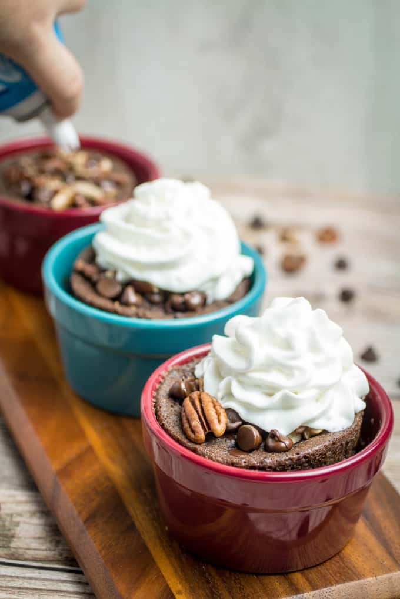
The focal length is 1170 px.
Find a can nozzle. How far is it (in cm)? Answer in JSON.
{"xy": [60, 130], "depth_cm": 61.6}
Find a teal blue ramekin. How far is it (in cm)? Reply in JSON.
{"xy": [123, 340], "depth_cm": 50.8}
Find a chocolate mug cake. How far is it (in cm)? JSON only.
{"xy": [269, 393], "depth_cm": 43.8}
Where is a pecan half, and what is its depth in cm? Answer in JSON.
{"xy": [202, 417], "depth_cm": 43.0}
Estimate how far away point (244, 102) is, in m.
0.851
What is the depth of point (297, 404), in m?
0.431
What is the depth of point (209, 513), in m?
0.429
